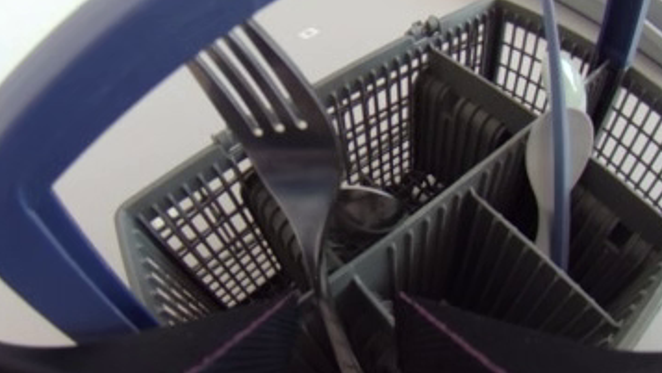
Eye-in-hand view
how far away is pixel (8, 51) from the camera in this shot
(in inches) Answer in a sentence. Looking through the camera, pixel (8, 51) is about 16.8 inches away.
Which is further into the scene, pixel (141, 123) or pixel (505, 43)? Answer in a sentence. Looking at pixel (141, 123) and pixel (505, 43), the one further back is pixel (141, 123).
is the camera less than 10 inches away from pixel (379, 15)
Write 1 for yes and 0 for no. 0
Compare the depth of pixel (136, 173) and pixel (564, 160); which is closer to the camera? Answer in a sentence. Out of pixel (136, 173) and pixel (564, 160), closest to the camera is pixel (564, 160).
